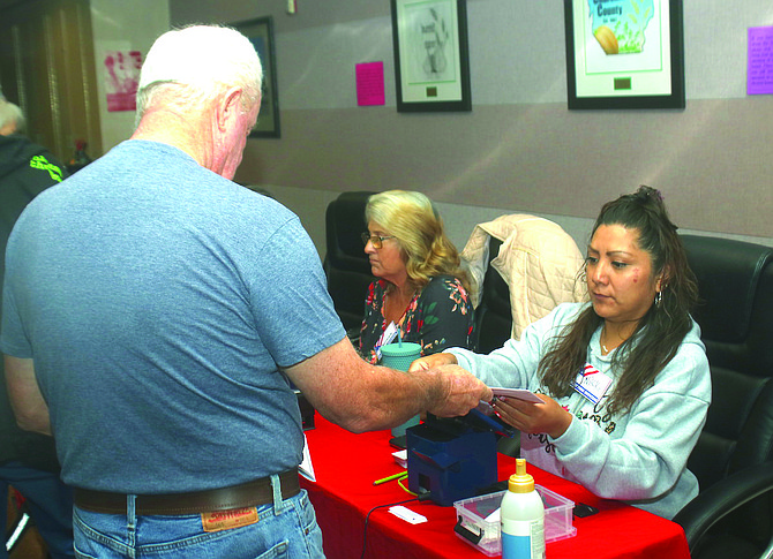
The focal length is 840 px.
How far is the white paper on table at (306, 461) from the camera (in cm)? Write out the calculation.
Edges: (305, 435), (315, 482)
Physical span ≈ 9.9 cm
Apparent span = √((315 − 305)² + (482 − 435)²) = 48 px
Depth = focal length × physical span / apparent span = 840 × 9.9 / 48 = 173.2 cm
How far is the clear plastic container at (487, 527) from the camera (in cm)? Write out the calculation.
Edges: (453, 532), (574, 504)
Physical span ≈ 23.3 cm
Apparent span = √((574 − 453)² + (532 − 504)²) = 124 px
Depth = focal length × physical span / apparent span = 840 × 23.3 / 124 = 157.8 cm
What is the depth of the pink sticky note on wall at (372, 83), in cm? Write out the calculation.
Edges: (369, 62), (371, 106)
Physical span ≈ 22.1 cm
Apparent span = √((371 − 369)² + (106 − 62)²) = 44 px
Depth = focal length × physical span / apparent span = 840 × 22.1 / 44 = 421.9 cm
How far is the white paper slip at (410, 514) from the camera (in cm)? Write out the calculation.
Edges: (390, 507), (424, 523)
Physical span ≈ 7.5 cm
Apparent span = √((424 − 390)² + (523 − 507)²) = 38 px
Depth = focal length × physical span / apparent span = 840 × 7.5 / 38 = 165.8 cm
